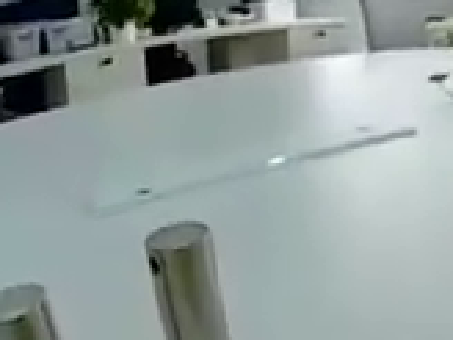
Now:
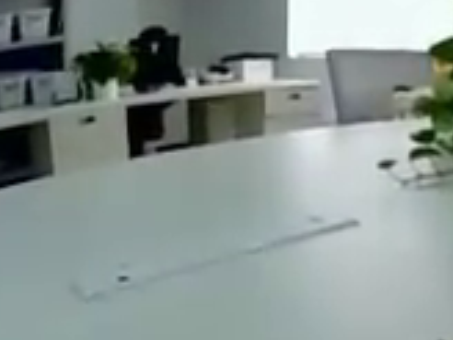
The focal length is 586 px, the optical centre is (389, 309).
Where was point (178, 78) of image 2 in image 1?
[197, 20]
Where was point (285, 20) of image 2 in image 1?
out of view
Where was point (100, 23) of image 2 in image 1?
out of view
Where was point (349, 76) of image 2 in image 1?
[380, 5]
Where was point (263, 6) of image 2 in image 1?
out of view
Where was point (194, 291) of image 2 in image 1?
[231, 201]
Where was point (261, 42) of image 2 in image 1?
out of view
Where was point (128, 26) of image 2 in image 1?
out of view
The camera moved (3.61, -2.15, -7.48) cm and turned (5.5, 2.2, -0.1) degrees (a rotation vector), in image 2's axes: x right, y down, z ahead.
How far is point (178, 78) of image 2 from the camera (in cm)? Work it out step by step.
Match in image 1: (197, 20)
Lens distortion: too large to triangulate
Depth: about 350.2 cm
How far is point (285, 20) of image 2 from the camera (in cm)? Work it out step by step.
Match in image 1: out of view, so can't triangulate
Depth: about 416.6 cm
